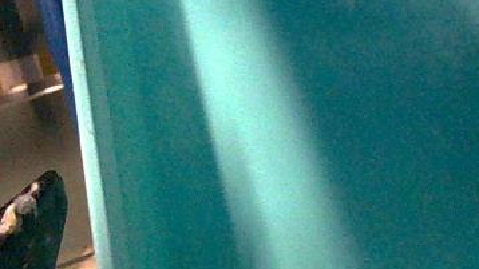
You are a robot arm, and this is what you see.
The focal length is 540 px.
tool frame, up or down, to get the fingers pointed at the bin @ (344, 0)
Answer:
down
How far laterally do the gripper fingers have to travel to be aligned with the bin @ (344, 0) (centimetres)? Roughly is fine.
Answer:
4 right
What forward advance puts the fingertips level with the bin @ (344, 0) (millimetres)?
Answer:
176
